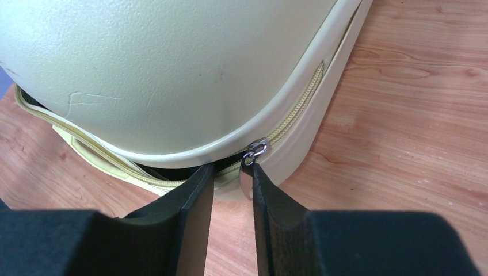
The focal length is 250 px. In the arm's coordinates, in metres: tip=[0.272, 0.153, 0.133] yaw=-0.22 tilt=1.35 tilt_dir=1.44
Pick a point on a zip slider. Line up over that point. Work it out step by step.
Zip slider: pixel (258, 148)
Going straight down, the gripper lands at: (231, 169)
Offset right in the image ≈ 0.020 m
Offset up in the image ≈ 0.007 m
Image right, in the arm's axes = (cos(yaw), sin(yaw)) = (cos(-0.22), sin(-0.22)) = (0.976, -0.218)
Image up, in the arm's axes = (-sin(yaw), cos(yaw)) = (0.218, 0.976)
Move = offset right · image right + offset up · image up = 0.020 · (0.976, -0.218) + 0.007 · (0.218, 0.976) = (0.021, 0.002) m
Target = tip + move = (0.272, 0.153) + (0.021, 0.002) = (0.293, 0.155) m
Length of the move = √(0.021² + 0.002²) = 0.021 m
Already lined up (within 0.02 m)? 0.021 ≥ 0.02, so no
